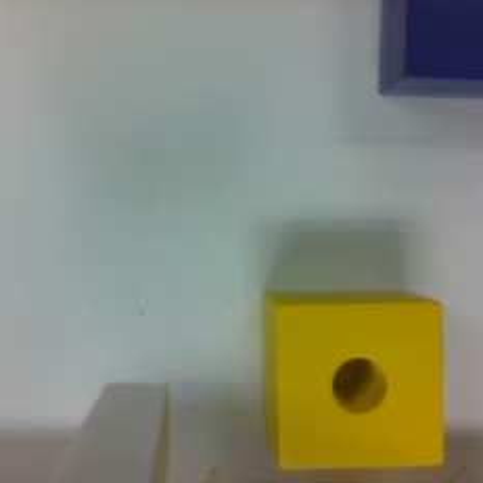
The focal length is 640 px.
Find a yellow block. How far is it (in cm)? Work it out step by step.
Pixel: (356, 358)
Opposite edges: (266, 380), (442, 380)
Size in the image = 442 − 266 = 176 px
Actual size ≈ 5.3 cm
Distance from the camera = focal length × actual size ÷ size in the image = 640 × 5.3 ÷ 176 = 19.3 cm
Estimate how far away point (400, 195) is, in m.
0.223
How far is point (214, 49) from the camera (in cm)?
22.0
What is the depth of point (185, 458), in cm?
22.3
